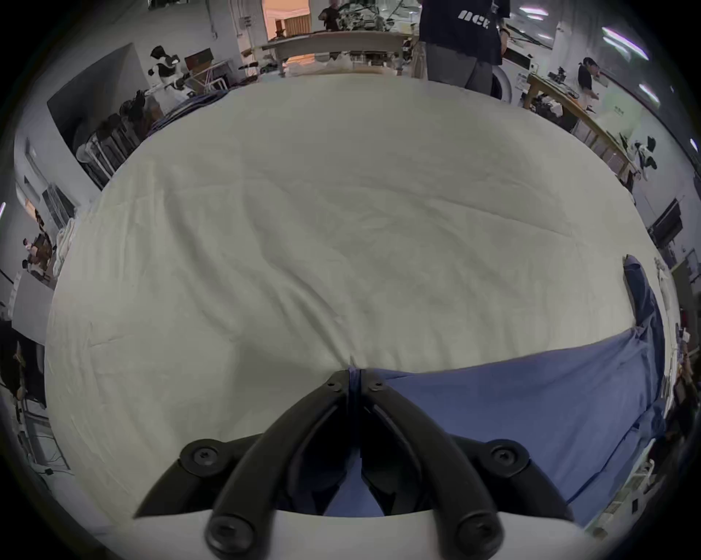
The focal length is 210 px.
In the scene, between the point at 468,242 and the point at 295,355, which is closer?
the point at 295,355

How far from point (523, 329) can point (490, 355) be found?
0.146 feet

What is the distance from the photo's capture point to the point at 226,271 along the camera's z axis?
155mm

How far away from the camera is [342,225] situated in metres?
0.174

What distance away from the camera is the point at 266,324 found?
0.139 m

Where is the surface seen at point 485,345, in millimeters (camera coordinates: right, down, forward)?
(106, 51, 136)

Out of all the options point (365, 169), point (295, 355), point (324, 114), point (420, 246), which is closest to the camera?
point (295, 355)

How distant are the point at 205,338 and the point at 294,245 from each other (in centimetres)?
10.5

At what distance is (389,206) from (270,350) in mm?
157

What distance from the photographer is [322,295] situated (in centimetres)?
14.9

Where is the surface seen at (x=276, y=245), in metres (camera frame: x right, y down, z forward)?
(-0.062, -0.029, 0.165)

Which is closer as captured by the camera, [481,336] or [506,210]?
[481,336]

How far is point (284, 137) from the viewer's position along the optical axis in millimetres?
242

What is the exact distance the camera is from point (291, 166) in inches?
8.25

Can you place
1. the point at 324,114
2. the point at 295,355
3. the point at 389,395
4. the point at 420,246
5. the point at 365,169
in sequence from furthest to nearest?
the point at 324,114
the point at 365,169
the point at 420,246
the point at 295,355
the point at 389,395

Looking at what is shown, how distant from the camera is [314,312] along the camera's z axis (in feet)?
0.470

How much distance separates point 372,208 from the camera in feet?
0.598

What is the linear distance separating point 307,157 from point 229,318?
0.196 metres

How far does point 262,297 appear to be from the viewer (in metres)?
0.147

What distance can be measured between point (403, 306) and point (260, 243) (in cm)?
12.8

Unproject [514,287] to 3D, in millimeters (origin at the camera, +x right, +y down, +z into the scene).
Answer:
(150, 6, 153)

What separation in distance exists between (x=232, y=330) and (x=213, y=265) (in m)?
0.064

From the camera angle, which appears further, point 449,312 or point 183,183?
point 183,183
